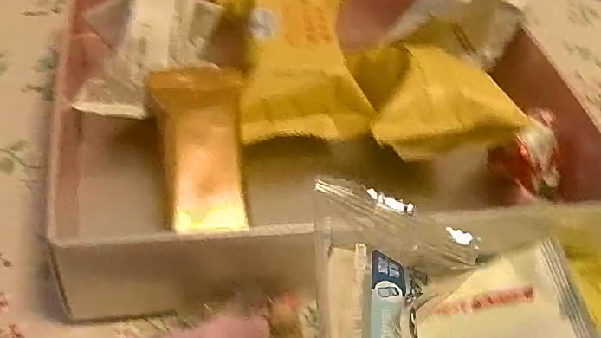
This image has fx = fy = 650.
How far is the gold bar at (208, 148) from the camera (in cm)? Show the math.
Physical size ≈ 3.3 cm
Opposite edges: (163, 150), (241, 147)
Size in the image = √((241 − 163)² + (150 − 147)²) = 78 px
Distance = focal length × physical size / size in the image = 650 × 3.3 / 78 = 27.5 cm
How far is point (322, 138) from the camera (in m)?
0.316
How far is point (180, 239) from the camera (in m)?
0.205
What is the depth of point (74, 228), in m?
0.239
